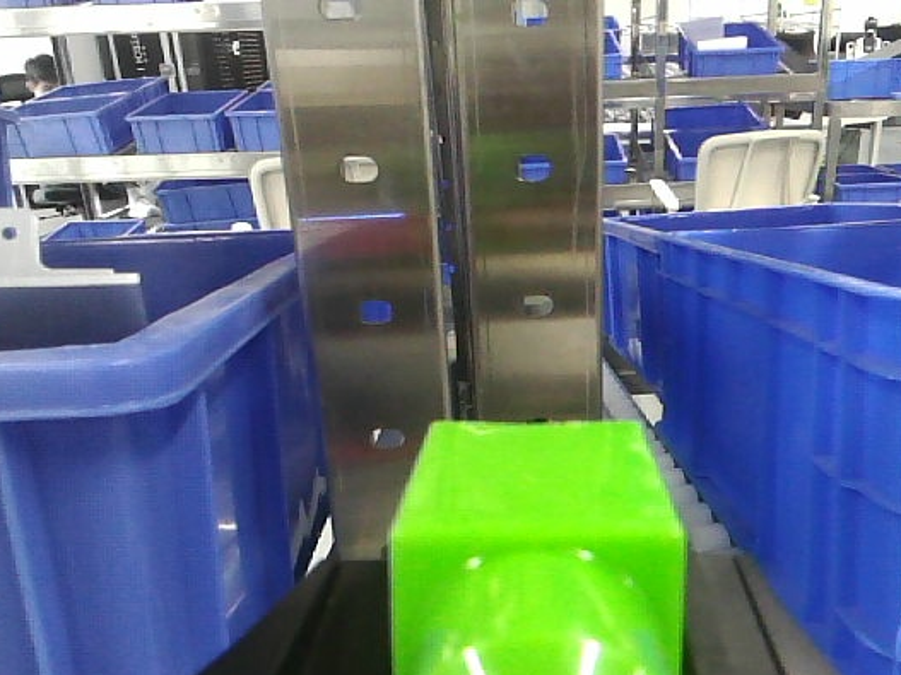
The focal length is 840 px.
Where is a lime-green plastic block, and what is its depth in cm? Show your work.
Location: (537, 580)
Endpoints: (392, 621), (684, 621)
Apparent size = 684 − 392 = 292 px
Physical size ≈ 3.0 cm
Distance = focal length × physical size / apparent size = 840 × 3.0 / 292 = 8.6 cm
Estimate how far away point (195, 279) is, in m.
0.619
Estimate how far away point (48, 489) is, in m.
0.217
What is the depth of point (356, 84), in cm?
26.7
